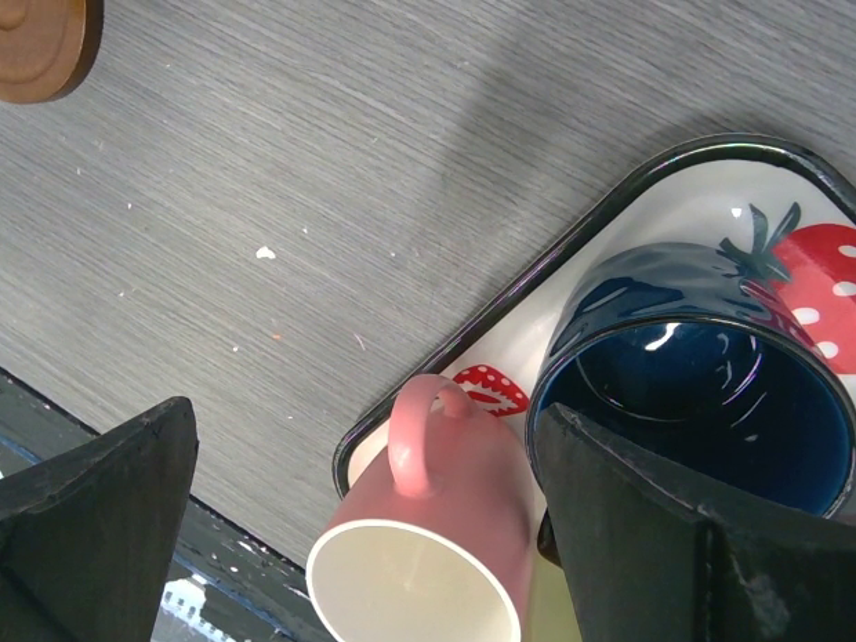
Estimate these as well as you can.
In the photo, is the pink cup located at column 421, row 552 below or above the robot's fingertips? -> Below
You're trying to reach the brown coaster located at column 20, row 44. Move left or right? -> Left
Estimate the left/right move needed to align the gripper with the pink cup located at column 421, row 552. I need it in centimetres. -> 2.0 cm right
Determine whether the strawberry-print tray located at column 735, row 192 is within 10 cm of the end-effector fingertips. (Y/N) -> N
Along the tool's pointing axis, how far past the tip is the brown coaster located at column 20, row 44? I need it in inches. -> 8.4 in
